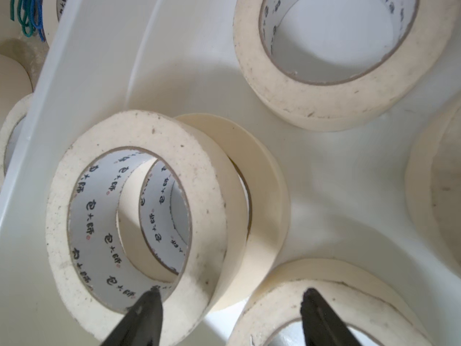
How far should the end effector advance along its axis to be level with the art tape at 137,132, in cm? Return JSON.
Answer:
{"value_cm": 5.8}
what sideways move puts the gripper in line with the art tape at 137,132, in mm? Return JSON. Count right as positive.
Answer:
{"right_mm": -48}
